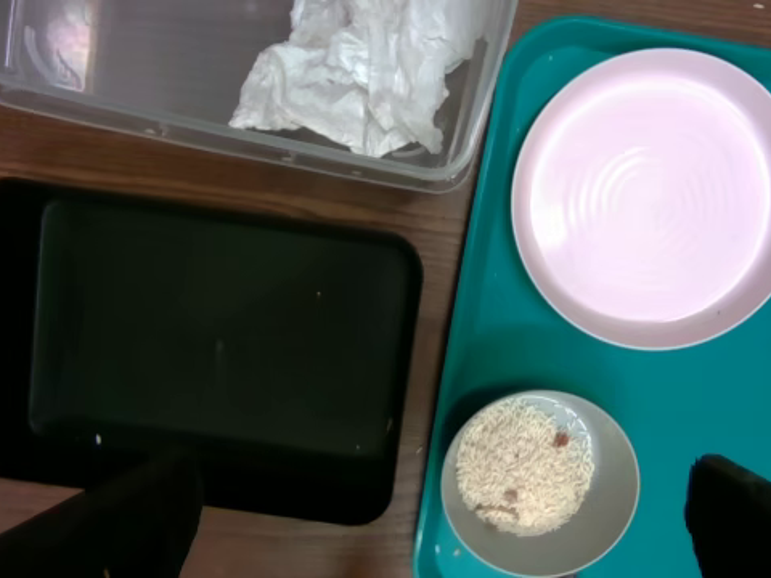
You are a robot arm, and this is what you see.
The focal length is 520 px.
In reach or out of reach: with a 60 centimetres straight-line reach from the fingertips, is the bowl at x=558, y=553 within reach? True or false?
true
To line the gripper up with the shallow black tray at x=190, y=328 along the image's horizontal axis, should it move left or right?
left
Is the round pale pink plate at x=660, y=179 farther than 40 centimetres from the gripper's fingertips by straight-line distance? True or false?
false
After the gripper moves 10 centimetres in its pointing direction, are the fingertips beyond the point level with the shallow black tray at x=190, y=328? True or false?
false
